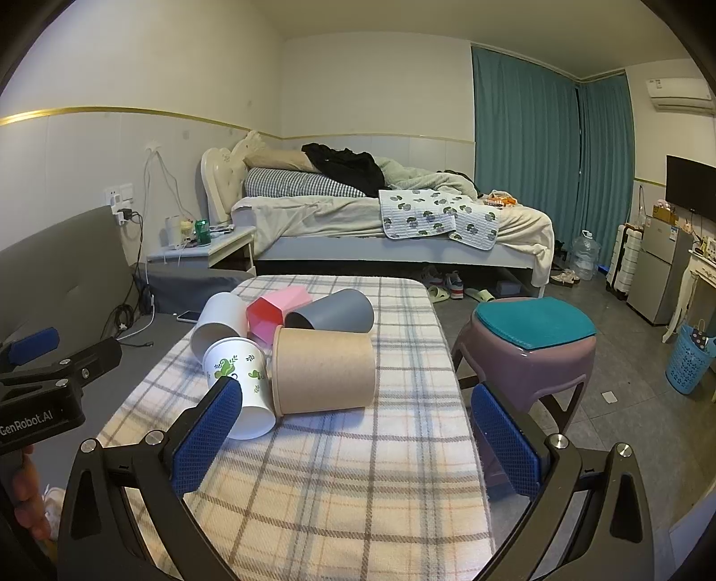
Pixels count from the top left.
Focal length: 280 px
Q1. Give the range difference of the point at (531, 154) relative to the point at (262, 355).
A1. about 215.4cm

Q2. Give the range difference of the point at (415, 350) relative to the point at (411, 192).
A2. about -116.1cm

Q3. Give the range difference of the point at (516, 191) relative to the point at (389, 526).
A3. about 249.9cm

